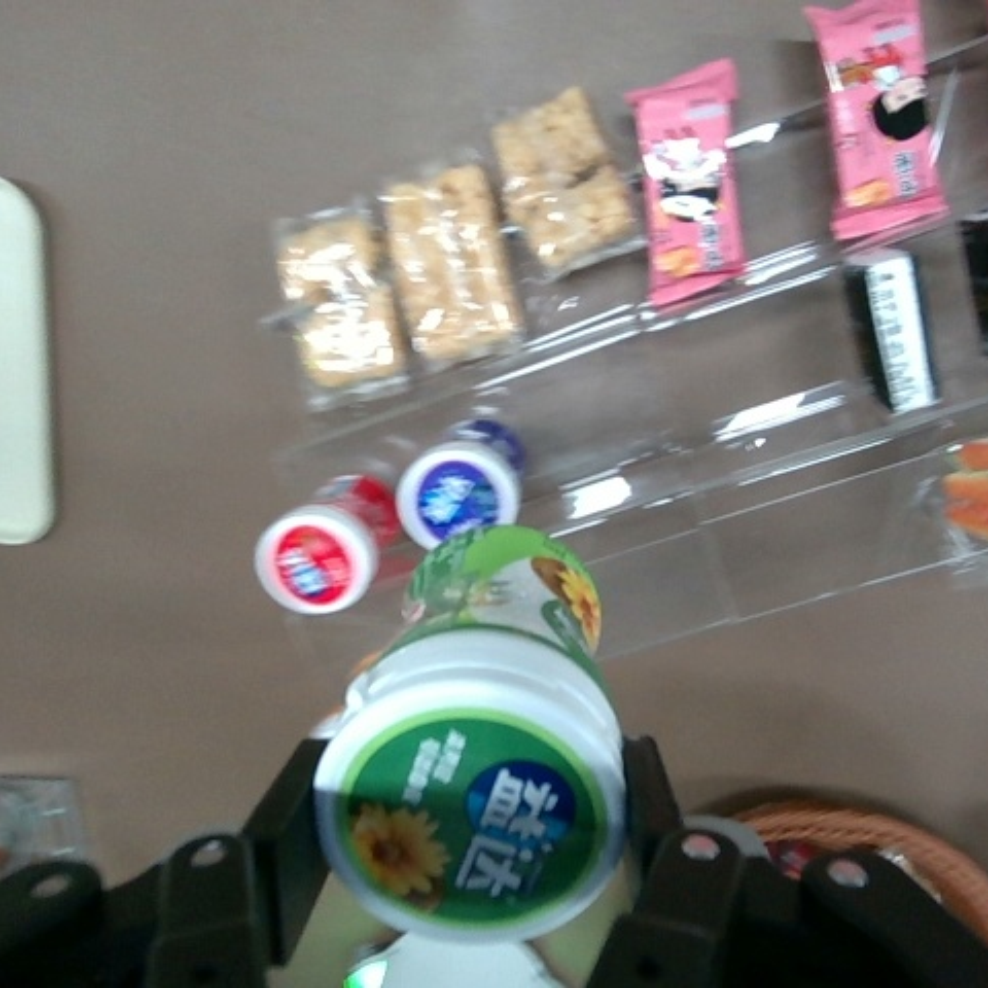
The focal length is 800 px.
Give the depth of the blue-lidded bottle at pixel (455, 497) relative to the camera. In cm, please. 38.7
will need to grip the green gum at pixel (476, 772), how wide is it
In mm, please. 50
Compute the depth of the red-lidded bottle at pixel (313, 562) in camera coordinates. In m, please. 0.404
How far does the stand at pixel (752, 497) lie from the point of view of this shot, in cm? 54.4
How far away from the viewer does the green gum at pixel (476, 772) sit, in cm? 13.2
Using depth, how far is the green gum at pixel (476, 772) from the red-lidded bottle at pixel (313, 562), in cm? 29.1
